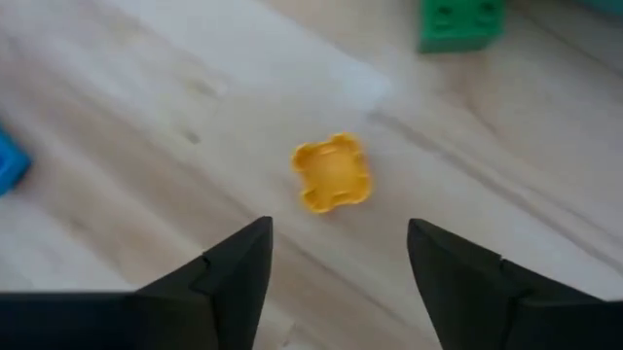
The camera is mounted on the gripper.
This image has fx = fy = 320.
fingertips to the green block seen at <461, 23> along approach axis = 5.0 cm
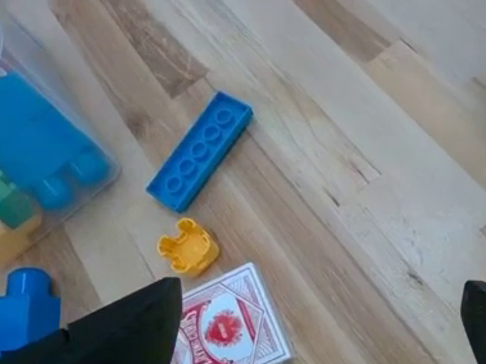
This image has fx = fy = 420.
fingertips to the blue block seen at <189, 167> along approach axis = 21.4 cm
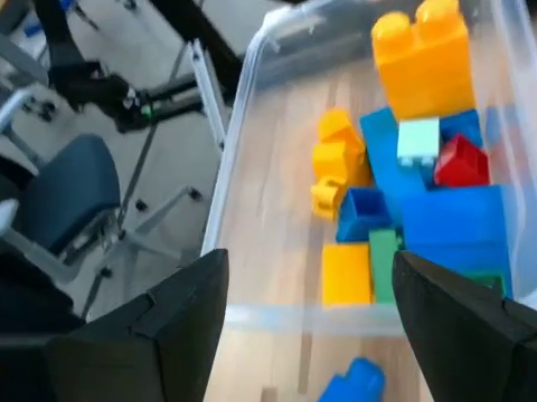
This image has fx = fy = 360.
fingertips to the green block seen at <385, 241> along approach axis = 14.0 cm
